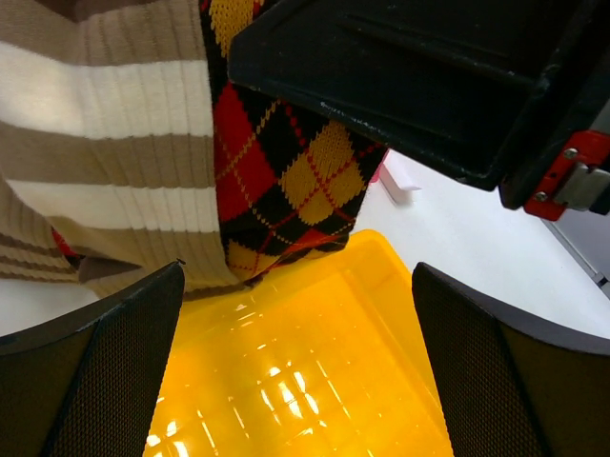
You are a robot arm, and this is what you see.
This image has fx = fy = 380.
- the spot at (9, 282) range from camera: 28.9 cm.
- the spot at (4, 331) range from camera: 27.1 cm.
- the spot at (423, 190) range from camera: 53.2 cm.
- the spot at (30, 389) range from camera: 6.6 cm.
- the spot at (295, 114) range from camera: 12.2 cm.
